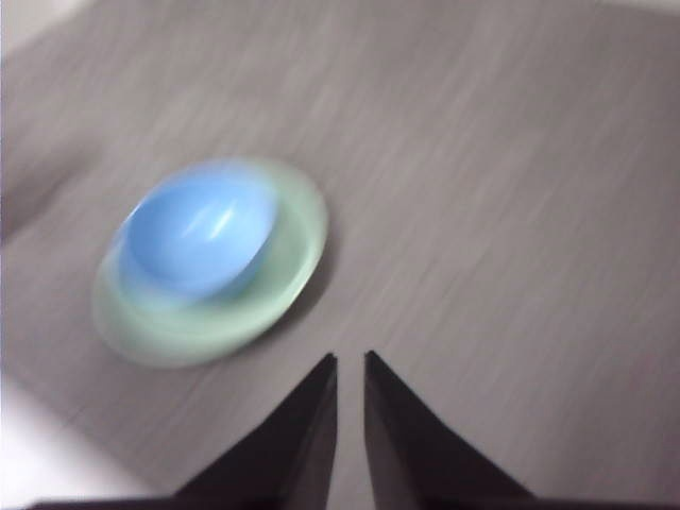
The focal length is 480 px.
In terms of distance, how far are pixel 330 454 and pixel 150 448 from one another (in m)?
0.319

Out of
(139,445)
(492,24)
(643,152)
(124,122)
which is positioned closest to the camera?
(139,445)

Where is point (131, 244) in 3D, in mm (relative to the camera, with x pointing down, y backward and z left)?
(-8, -418, 189)

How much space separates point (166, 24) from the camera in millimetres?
737

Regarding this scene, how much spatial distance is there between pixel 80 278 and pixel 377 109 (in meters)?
0.375

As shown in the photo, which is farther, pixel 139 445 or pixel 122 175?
pixel 122 175

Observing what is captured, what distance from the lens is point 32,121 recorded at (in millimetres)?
635

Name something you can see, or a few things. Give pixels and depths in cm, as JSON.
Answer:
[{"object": "bowl", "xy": [201, 231], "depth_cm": 47.3}]

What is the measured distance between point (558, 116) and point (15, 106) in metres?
0.706

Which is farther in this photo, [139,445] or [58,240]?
[58,240]

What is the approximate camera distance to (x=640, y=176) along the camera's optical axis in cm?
47.9

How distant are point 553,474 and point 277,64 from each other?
0.571 meters

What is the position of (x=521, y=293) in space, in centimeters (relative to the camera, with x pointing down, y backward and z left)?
(3.5, -41.7, -15.0)

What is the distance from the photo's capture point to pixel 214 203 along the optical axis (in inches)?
18.55

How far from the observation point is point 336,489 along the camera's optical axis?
0.340 m

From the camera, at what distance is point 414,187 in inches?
19.71

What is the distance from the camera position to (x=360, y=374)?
1.269 ft

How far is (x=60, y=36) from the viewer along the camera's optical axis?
75.4cm
